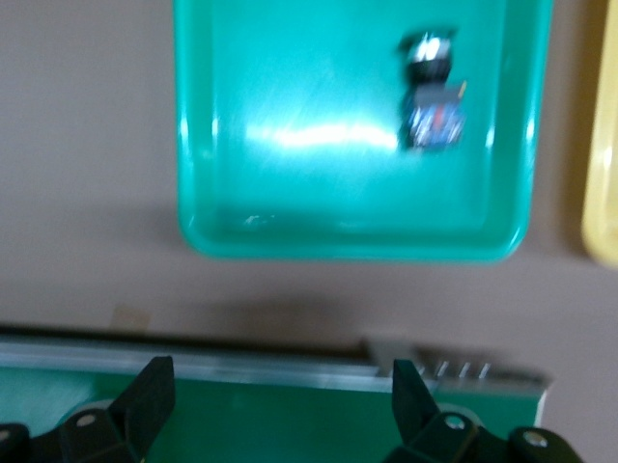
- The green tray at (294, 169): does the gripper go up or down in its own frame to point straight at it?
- It's up in the gripper's frame.
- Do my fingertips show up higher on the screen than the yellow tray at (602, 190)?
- No.
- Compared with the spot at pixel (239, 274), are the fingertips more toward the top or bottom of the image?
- The fingertips are closer to the bottom edge than the spot at pixel (239, 274).
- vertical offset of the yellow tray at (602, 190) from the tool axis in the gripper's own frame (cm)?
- It's 8cm up in the gripper's frame.
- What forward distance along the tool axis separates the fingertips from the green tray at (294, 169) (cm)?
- 13cm more.
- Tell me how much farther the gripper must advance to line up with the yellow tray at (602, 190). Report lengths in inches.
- The yellow tray at (602, 190): 4in.
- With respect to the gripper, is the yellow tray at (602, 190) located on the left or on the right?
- It's right for the yellow tray at (602, 190).
